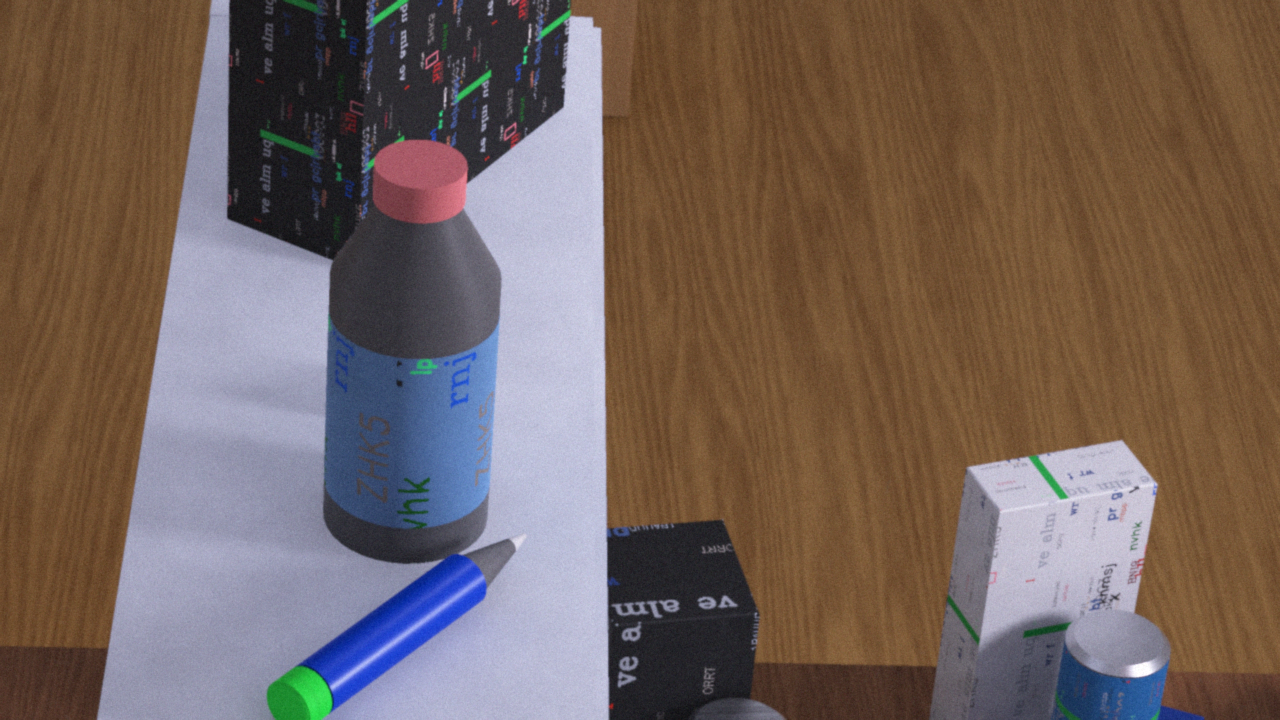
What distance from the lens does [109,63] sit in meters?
4.031

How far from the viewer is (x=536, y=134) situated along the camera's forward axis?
1.505 meters

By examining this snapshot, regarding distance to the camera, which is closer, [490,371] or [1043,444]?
[490,371]

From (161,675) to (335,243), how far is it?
0.250 meters

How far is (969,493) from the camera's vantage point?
191.2 centimetres

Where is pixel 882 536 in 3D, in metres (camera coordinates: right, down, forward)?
(0.221, 0.161, 3.435)

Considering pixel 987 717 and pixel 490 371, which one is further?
pixel 987 717

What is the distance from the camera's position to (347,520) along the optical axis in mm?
1268

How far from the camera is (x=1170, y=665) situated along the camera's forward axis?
3310 mm

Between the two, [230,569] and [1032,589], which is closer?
[230,569]

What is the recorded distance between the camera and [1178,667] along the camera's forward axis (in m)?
3.308

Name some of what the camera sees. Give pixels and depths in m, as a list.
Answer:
- marker (388, 634): 1.212 m

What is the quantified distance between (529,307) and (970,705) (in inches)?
24.43

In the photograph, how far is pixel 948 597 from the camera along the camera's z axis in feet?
6.417

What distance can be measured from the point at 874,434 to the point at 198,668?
93.61 inches

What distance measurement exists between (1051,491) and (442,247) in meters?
0.742

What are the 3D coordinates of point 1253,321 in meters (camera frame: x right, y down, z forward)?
(0.613, -0.038, 3.773)

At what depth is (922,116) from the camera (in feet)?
13.317
